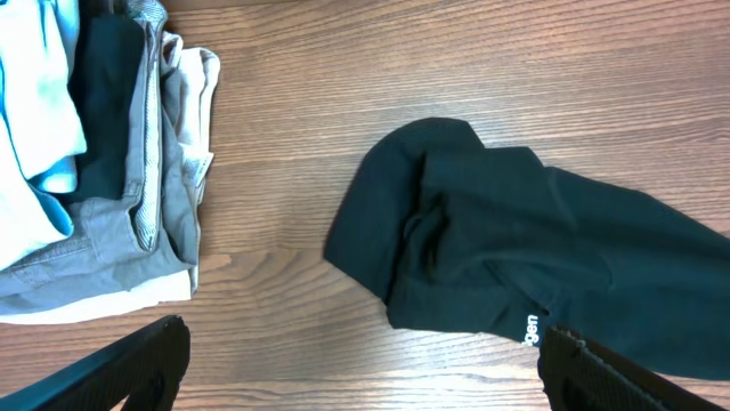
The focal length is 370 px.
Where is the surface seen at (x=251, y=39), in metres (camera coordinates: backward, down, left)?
(-0.379, -0.172, 0.118)

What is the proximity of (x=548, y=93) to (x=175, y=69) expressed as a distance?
358 mm

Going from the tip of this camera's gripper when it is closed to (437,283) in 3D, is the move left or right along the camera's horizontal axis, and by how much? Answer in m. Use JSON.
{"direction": "right", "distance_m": 0.065}

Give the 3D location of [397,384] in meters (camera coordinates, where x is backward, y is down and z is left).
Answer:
(-0.350, 0.169, -0.029)

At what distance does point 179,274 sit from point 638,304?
1.398 ft

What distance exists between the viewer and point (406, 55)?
37.4cm

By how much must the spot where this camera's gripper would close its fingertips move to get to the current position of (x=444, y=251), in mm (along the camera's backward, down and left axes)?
(-230, 6, -69)

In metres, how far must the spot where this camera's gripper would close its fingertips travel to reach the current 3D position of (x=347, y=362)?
0.283

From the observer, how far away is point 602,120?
0.364 m

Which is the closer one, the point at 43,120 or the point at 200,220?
the point at 43,120

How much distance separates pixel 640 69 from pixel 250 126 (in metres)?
0.395

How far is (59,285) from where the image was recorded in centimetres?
29.5

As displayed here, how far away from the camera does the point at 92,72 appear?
0.262 meters

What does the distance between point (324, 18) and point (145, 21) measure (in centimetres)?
16.4

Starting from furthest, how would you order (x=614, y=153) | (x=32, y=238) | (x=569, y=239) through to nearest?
(x=614, y=153) > (x=569, y=239) > (x=32, y=238)

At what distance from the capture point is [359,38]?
37.7 centimetres

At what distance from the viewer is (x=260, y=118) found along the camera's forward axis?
373mm

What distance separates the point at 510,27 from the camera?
1.224 ft

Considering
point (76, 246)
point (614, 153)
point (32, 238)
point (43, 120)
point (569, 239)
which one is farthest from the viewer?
point (614, 153)

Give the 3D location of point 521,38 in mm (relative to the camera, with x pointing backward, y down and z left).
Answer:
(-372, -170, -157)

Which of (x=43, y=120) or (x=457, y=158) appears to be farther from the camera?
(x=457, y=158)

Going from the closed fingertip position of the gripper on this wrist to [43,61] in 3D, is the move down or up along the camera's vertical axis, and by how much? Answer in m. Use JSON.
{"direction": "up", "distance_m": 0.121}

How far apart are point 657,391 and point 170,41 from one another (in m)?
0.406

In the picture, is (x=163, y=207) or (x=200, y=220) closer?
(x=163, y=207)

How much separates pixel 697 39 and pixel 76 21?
0.539 m

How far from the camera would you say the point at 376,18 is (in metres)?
0.377

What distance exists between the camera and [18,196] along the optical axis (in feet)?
0.761
